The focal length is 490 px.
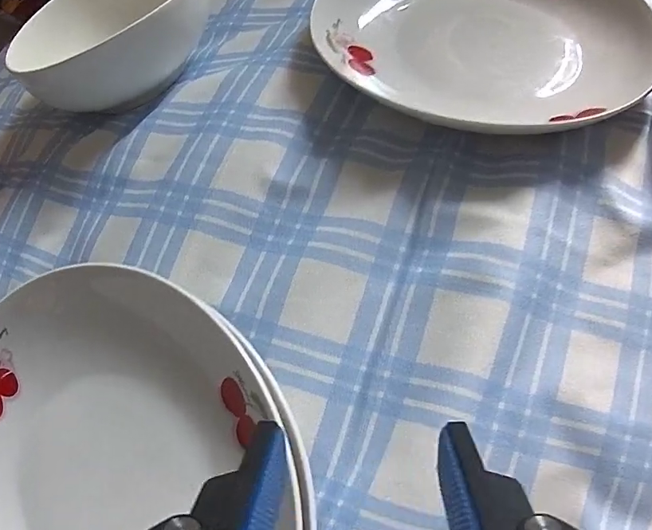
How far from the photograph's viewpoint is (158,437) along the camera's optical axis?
0.18 meters

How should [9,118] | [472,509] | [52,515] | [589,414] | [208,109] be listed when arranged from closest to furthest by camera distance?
[472,509], [589,414], [52,515], [208,109], [9,118]

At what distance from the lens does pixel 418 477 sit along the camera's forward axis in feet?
0.52

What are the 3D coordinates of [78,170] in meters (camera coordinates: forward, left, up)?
(0.260, 0.145, 0.057)

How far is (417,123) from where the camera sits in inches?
8.75

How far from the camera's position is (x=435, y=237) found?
192 mm

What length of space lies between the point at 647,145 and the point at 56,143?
1.093 ft

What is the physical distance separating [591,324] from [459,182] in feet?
0.26

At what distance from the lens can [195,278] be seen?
21.1 cm

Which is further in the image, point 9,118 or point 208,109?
point 9,118

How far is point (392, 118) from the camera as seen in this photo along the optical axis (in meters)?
0.23

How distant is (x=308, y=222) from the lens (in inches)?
8.27

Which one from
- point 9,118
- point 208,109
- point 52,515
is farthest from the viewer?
point 9,118

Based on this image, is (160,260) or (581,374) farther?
(160,260)

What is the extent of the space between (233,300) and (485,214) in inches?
4.32

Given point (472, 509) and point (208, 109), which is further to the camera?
point (208, 109)

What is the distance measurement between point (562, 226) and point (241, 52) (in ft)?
0.68

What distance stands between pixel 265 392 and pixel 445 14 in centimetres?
23.4

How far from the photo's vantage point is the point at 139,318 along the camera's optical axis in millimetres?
187

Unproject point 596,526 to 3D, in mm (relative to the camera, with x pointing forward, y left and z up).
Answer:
(136, -94, -90)

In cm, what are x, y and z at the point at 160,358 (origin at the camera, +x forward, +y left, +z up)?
(19.1, 6.8, -3.7)

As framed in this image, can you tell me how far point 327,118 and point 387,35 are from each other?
0.237 ft

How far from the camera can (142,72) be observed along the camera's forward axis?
0.25 m
